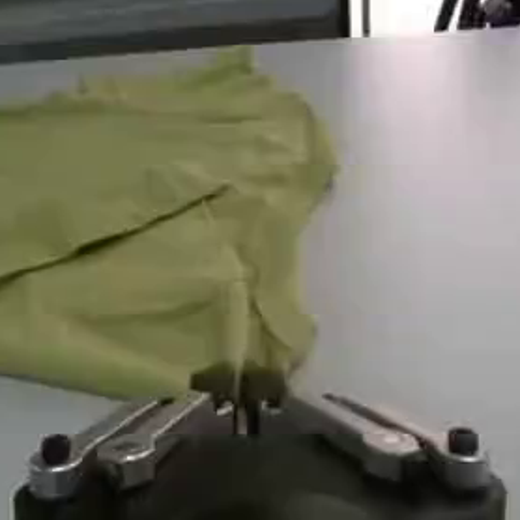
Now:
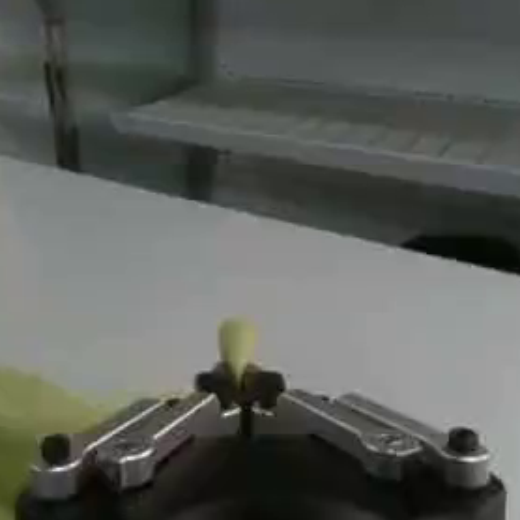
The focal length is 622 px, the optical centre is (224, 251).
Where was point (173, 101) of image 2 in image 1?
out of view
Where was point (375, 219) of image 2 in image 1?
hidden
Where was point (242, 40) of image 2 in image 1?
out of view
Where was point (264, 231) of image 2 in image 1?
[30, 70]
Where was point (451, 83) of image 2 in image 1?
out of view
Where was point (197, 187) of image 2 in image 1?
out of view
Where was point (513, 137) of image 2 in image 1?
out of view
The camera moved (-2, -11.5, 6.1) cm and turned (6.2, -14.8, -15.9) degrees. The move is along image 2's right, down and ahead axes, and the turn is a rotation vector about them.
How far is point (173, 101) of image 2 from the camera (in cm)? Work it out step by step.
Same point in image 1: out of view, so can't triangulate
Depth by eye ≈ 135.1 cm
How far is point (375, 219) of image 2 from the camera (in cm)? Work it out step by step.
Same point in image 1: hidden, so can't triangulate
Depth by eye ≈ 138.3 cm
